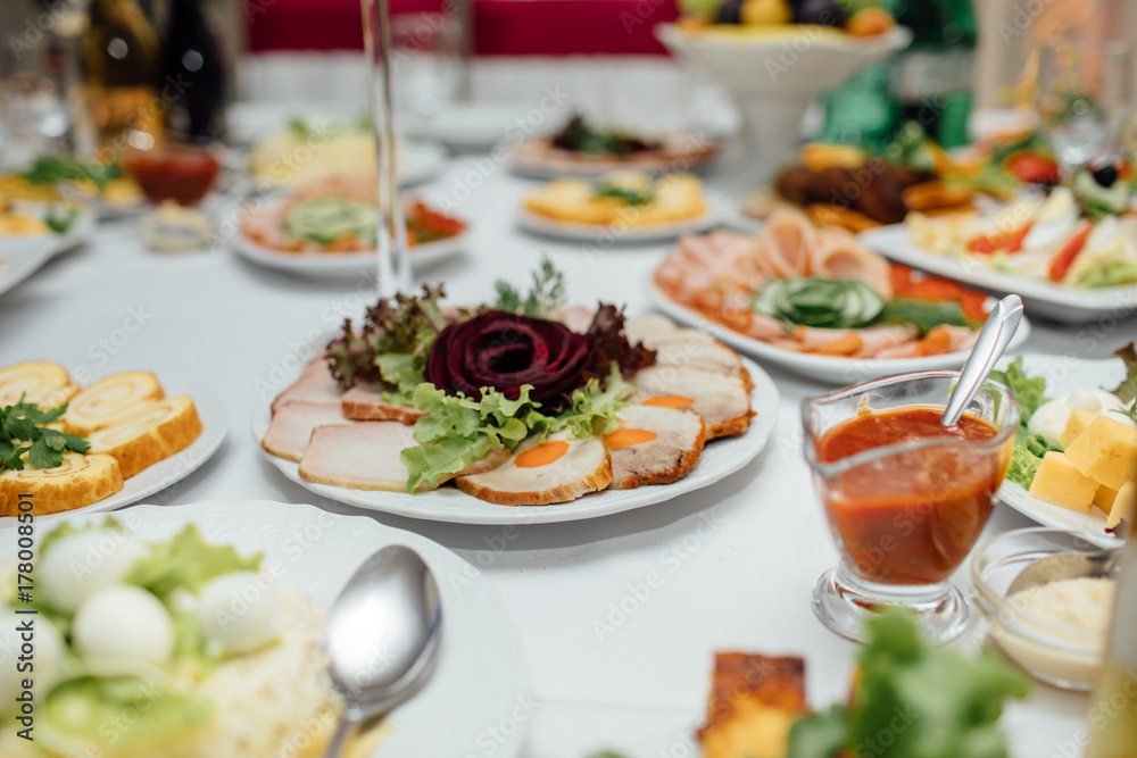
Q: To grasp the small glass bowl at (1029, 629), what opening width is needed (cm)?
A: 7.1
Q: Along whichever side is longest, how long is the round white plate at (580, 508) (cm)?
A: 24.4
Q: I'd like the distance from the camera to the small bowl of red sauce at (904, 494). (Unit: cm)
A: 53.7
